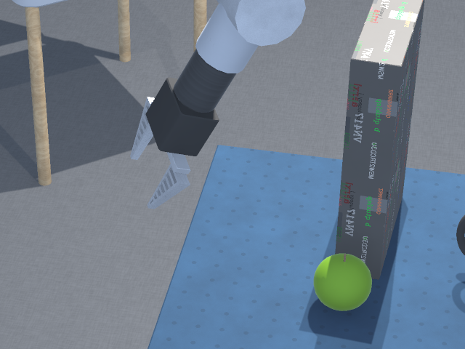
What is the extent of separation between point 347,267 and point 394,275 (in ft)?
0.360

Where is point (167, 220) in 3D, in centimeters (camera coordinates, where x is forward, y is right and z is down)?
(286.7, -13.5, 9.6)

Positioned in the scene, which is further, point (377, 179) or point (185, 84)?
point (377, 179)

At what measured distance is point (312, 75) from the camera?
10.987 feet

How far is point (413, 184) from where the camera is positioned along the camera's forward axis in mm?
1834

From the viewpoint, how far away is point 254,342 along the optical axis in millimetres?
1576

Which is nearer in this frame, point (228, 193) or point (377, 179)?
point (377, 179)

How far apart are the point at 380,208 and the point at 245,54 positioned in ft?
1.552

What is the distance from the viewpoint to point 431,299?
1.644 meters

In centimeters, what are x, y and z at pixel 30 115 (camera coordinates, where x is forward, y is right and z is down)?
(318.1, -46.6, -13.7)

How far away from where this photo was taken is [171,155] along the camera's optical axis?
1.249 meters

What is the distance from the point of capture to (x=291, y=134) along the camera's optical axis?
313.6cm

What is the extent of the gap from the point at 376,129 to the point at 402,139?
0.126 meters

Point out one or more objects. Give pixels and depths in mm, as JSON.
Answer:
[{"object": "box", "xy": [378, 129], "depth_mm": 1549}]

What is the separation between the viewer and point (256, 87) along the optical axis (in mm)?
3298

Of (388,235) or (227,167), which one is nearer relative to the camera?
(388,235)

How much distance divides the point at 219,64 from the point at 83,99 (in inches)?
81.82

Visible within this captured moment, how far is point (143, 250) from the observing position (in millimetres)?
2785
